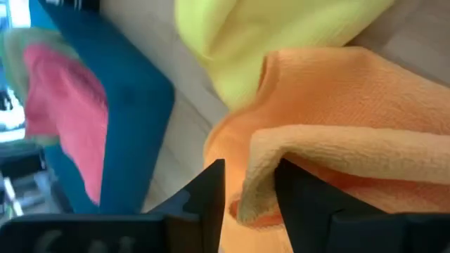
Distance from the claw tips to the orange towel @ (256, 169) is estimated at 2.1 cm.
